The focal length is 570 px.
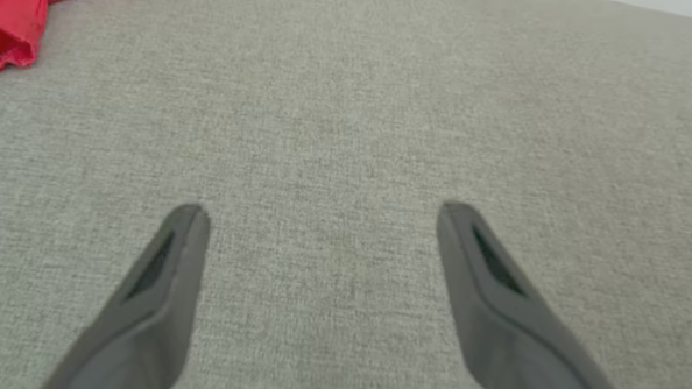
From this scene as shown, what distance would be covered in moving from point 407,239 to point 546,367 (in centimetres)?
12.5

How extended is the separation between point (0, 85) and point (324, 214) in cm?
14.0

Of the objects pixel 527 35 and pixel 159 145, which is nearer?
pixel 159 145

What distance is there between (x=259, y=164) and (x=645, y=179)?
0.528 ft

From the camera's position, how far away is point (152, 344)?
81mm

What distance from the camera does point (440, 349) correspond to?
17.6 centimetres

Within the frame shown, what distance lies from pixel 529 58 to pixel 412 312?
0.588 feet

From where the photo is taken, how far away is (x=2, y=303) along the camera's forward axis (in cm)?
16.0

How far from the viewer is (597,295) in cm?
20.1

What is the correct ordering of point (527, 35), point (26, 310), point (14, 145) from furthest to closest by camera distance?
point (527, 35) > point (14, 145) > point (26, 310)

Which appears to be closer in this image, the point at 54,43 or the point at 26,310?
the point at 26,310

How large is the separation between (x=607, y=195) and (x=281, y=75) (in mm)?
143

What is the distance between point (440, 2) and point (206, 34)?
0.153m

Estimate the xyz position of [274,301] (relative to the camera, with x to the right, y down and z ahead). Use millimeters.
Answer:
(-22, 32, 175)

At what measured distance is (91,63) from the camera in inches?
9.26

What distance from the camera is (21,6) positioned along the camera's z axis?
0.784 feet

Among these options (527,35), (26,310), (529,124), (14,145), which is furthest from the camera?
(527,35)

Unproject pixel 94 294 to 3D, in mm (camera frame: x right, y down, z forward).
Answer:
(-73, 29, 166)

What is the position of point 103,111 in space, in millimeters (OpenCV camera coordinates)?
(-95, -32, 216)

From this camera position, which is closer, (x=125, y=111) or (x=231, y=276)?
(x=231, y=276)

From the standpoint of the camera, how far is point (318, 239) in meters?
0.193

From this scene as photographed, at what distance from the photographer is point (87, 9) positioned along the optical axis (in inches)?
10.43

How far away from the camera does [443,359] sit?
174 millimetres
